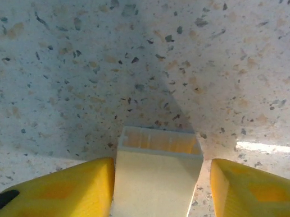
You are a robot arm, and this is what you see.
Q1. What's the camera depth reading for the cream brick at (x=156, y=185) in centimetres? No need to be exact.
A1. Roughly 8 cm.

